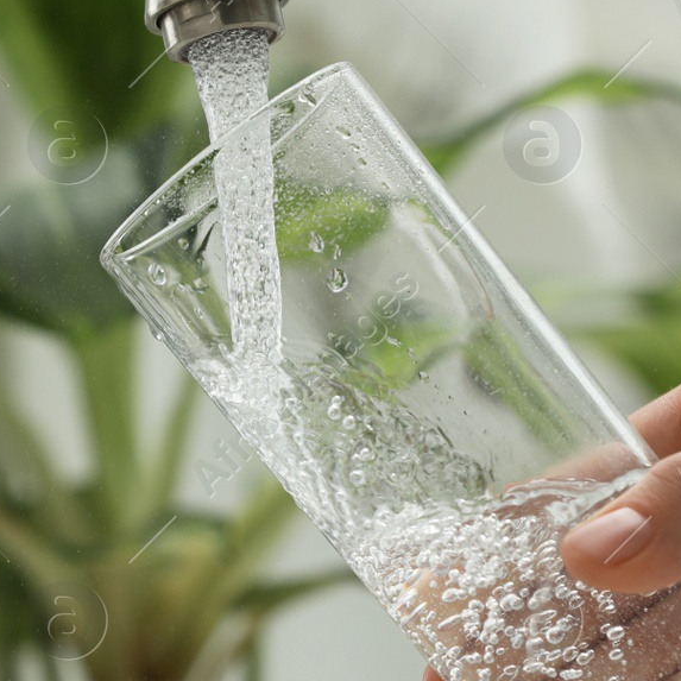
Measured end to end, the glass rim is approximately 5.8 centimeters.
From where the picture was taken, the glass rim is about 39.5 centimeters away.
